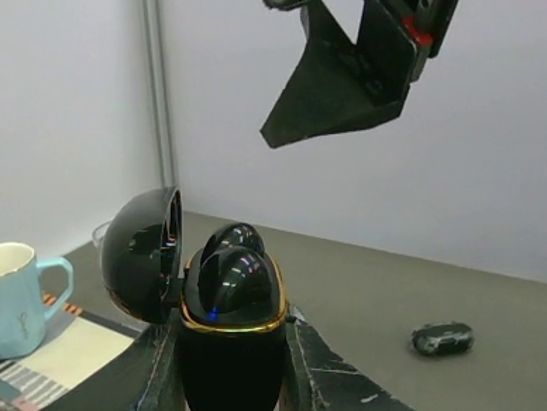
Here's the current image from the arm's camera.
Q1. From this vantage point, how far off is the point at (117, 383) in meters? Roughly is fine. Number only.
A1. 0.09

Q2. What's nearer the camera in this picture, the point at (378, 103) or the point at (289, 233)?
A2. point at (378, 103)

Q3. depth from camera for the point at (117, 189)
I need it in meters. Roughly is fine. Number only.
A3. 0.95

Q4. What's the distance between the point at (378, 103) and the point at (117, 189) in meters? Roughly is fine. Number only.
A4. 0.72

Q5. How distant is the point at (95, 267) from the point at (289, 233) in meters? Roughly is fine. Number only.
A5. 0.31

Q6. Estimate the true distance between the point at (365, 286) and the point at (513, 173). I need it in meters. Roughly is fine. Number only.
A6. 0.25

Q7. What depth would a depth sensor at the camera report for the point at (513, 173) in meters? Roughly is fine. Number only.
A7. 0.77

